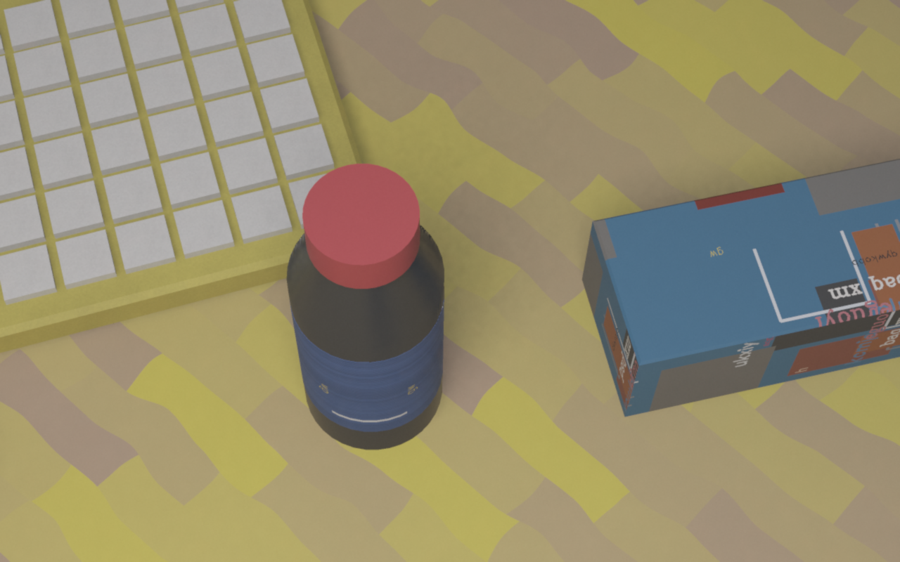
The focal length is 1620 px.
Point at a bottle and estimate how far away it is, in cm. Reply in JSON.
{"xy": [368, 308], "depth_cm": 42.5}
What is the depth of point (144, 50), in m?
0.548
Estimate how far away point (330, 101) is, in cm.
54.3
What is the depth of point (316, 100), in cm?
54.3
